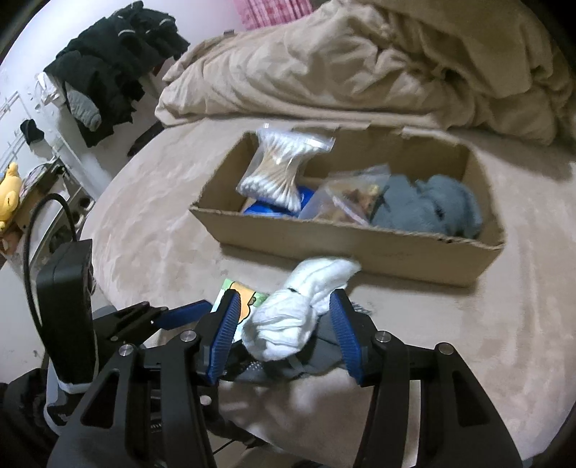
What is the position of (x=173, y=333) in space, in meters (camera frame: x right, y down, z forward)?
(-0.121, 0.106, 0.203)

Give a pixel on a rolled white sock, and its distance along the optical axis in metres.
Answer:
(298, 309), 0.120 metres

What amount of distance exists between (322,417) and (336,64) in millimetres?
441

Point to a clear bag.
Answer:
(346, 201)

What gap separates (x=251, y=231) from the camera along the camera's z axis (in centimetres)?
17.9

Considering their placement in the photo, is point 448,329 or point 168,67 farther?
point 168,67

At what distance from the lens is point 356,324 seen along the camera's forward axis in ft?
0.277

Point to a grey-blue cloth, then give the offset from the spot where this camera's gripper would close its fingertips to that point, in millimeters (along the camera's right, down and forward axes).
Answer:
(432, 205), offset (117, -61, 19)

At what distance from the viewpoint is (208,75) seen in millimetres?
453

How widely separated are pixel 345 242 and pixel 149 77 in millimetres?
1844

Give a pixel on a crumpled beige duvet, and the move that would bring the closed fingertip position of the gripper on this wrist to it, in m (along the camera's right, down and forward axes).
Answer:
[360, 61], offset (0.117, -0.309, 0.123)

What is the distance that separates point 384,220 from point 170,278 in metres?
0.243

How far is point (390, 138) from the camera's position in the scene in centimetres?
18.6

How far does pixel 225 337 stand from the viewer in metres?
0.086

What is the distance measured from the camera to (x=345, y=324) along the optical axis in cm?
8.8

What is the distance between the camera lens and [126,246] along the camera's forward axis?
1.017ft

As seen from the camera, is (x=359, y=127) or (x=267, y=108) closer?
(x=359, y=127)

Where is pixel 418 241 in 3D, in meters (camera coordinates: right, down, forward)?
(0.080, 0.003, 0.116)

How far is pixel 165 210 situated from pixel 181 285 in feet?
0.514

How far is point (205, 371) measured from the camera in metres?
0.062

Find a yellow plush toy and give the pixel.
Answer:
[9,190]

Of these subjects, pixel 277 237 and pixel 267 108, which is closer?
pixel 277 237
